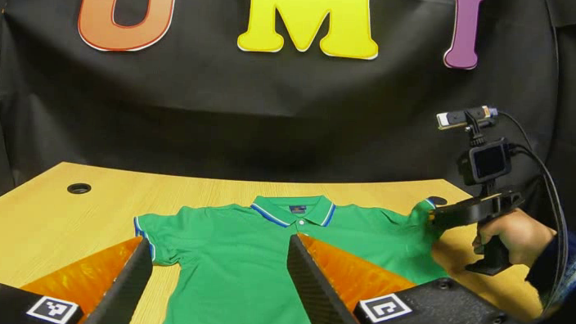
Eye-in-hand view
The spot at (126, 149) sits 23.0 in from the camera.
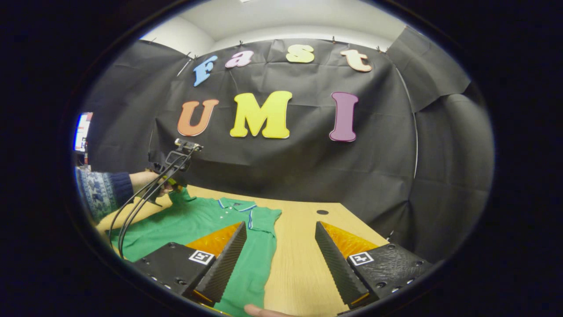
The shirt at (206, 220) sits 15.3 in from the camera.
